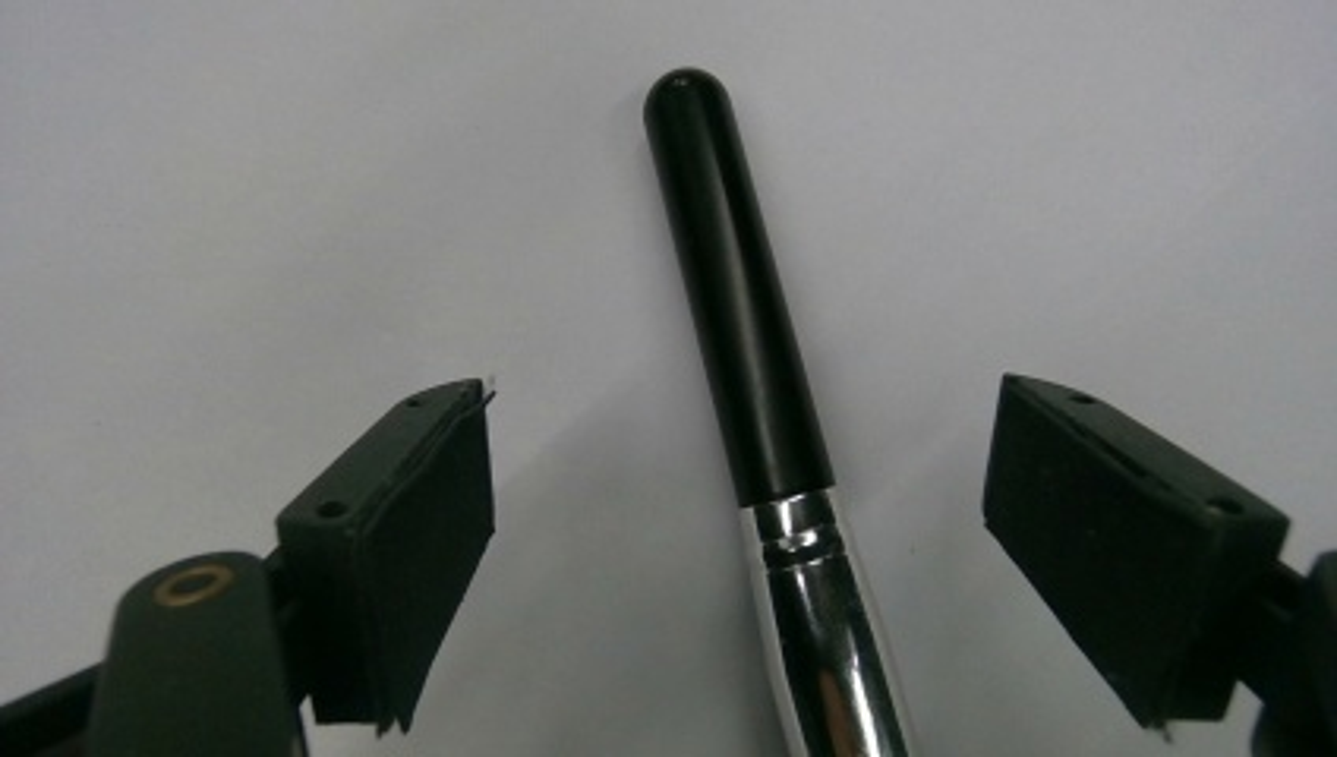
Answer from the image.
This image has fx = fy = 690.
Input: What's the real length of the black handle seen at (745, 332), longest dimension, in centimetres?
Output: Looks like 6.9 centimetres.
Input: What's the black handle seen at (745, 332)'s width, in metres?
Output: 0.015 metres or so.
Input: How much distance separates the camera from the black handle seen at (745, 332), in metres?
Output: Maybe 0.114 metres.
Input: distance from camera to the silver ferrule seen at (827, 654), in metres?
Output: Depth: 0.103 metres.
